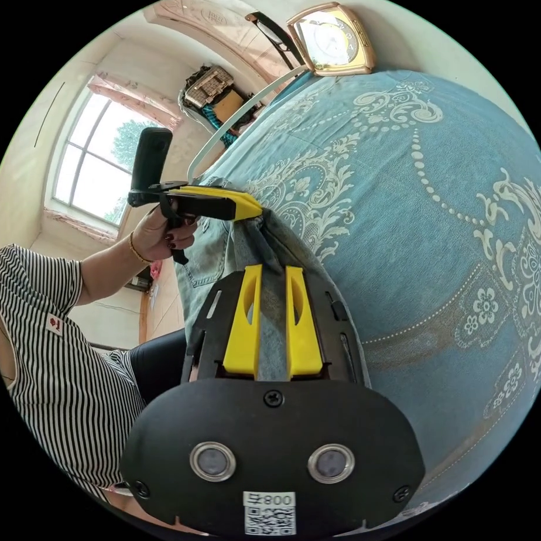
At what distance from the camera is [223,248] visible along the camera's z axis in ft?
1.106

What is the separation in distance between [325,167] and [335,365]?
1.062 ft

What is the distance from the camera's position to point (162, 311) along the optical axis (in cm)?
224.2

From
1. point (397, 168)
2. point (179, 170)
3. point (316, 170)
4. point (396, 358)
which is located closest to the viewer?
point (396, 358)

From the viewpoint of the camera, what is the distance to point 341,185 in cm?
23.5

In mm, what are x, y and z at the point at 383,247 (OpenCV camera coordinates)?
(139, -29, 173)

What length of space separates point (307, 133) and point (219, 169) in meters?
0.436

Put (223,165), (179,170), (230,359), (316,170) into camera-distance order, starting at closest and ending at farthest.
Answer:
(230,359)
(316,170)
(223,165)
(179,170)

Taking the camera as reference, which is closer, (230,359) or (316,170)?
(230,359)

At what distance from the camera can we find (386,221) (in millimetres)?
177

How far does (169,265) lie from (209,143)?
97.44 inches

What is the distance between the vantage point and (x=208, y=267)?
14.30 inches

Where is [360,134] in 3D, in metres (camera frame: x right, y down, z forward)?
(0.180, -0.273, 0.231)

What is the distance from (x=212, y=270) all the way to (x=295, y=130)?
0.456 metres

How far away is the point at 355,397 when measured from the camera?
4.2 cm

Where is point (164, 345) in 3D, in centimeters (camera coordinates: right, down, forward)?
(-28.8, 20.1, 36.2)

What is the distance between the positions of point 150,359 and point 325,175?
0.612 meters

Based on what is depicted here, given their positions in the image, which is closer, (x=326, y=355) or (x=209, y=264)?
(x=326, y=355)

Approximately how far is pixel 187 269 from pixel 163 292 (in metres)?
2.557

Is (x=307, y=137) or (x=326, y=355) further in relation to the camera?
(x=307, y=137)

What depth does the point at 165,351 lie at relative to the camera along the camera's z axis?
352 millimetres

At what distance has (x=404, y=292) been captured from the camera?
0.144m

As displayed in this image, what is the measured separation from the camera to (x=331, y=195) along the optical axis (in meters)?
0.242
